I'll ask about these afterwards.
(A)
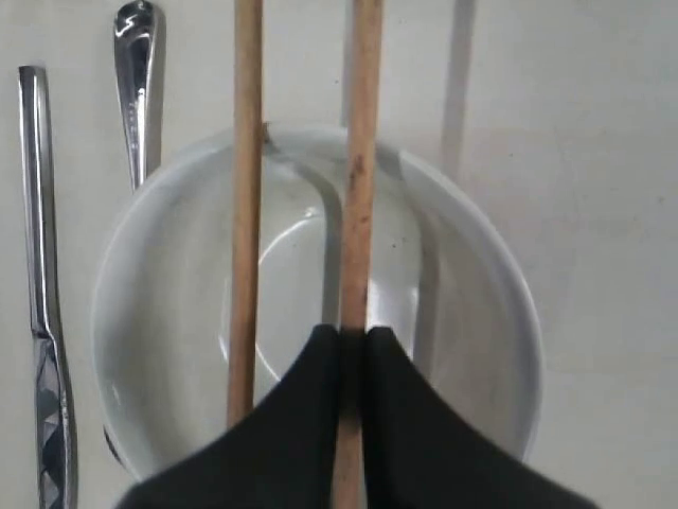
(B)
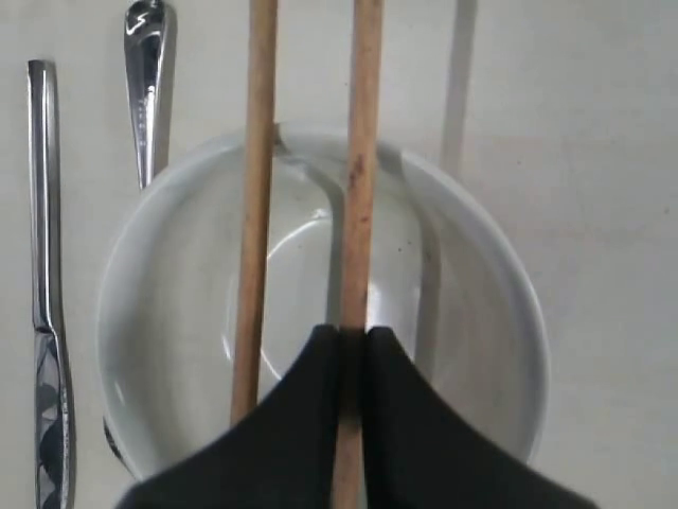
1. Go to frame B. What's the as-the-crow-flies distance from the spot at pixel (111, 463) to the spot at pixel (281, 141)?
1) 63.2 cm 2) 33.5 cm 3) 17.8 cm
3
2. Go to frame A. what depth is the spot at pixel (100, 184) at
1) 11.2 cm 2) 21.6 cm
2
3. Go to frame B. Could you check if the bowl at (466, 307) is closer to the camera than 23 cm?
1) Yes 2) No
1
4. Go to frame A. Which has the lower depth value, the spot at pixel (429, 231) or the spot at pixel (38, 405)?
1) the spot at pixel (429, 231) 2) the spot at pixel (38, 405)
1
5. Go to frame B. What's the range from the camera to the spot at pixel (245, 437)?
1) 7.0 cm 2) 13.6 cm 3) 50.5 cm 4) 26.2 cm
1
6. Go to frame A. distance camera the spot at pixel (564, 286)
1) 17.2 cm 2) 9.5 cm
1
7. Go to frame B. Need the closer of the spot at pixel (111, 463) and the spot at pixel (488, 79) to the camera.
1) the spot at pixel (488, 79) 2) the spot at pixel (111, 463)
1
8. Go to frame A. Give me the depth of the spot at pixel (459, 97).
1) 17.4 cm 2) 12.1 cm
1
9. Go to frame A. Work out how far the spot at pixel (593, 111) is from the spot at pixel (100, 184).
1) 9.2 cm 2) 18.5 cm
2
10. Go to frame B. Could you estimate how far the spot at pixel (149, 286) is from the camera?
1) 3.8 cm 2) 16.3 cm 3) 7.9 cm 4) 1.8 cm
2
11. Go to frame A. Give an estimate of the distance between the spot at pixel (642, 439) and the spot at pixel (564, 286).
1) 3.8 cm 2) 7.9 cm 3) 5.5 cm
3
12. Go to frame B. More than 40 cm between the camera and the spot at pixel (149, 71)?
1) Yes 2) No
2
